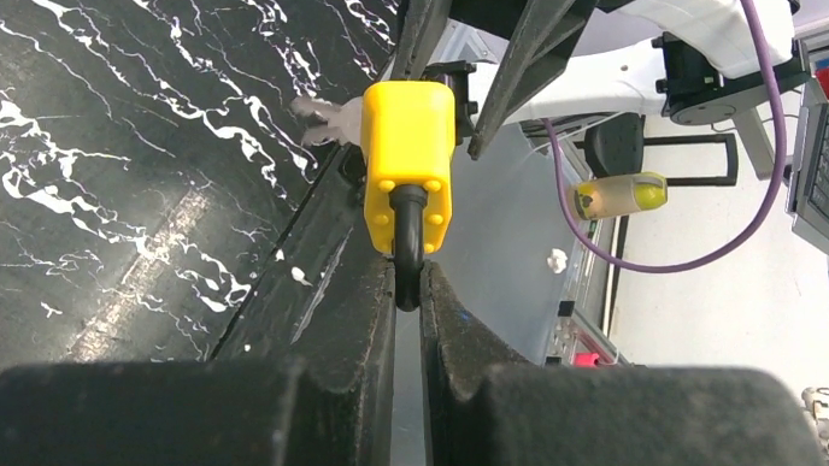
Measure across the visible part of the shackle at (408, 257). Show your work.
Real span ≈ 3.4 cm
Edge pixels: (408, 184), (408, 311)
Span in pixels = 311 - 184 = 127 px
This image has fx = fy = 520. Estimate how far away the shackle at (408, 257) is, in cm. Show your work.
Depth = focal length × real span / span in pixels = 520 × 3.4 / 127 = 13.9 cm
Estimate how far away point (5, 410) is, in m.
0.032
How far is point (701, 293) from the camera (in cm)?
241.8
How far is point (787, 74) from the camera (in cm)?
42.5
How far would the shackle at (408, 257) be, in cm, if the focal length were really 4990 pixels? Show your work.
Depth = focal length × real span / span in pixels = 4990 × 3.4 / 127 = 133.6 cm
